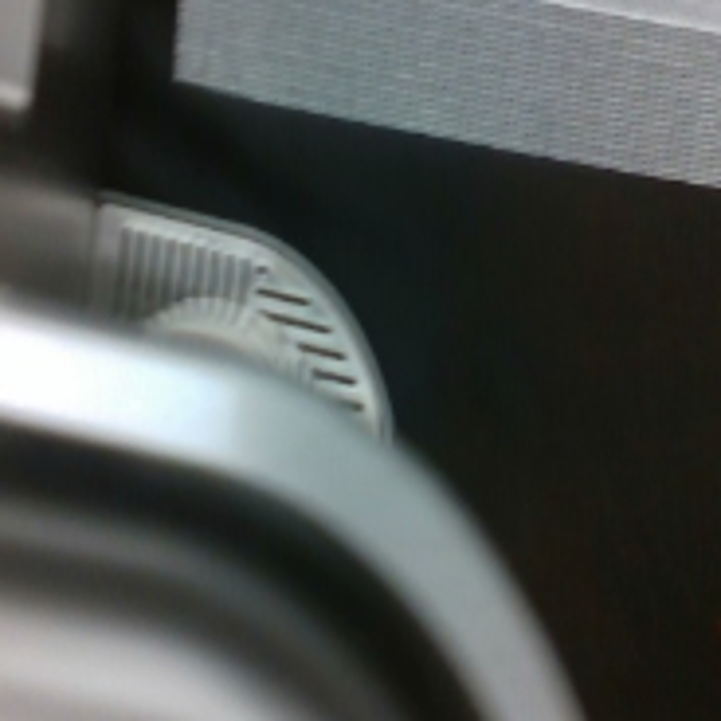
<question>Give me the range from the camera to the spot at pixel (x=652, y=503). In millimetres, please.</question>
<answer>~408 millimetres</answer>
<question>Could you estimate how far the spot at pixel (x=519, y=205) is from the camera? In millimetres, please.</question>
<answer>~398 millimetres</answer>
<question>How far does the camera sit from the slotted drip tray seen at (x=280, y=311)? In millimetres, please.</question>
<answer>~366 millimetres</answer>
<question>whats closer to the camera the spot at pixel (x=393, y=558) or the spot at pixel (x=581, y=123)</question>
<answer>The spot at pixel (x=393, y=558)</answer>
<question>Looking at this photo, what's the depth of the spot at pixel (x=699, y=617)? In millimetres, please.</question>
<answer>~411 millimetres</answer>
<question>Taking depth into account, what's the distance between the spot at pixel (x=699, y=617) and the slotted drip tray seen at (x=280, y=311)? In millimetres, please.</question>
<answer>~198 millimetres</answer>
<question>How far off is the spot at pixel (x=150, y=679) from whoever took this picture? In millimetres, please.</question>
<answer>~88 millimetres</answer>
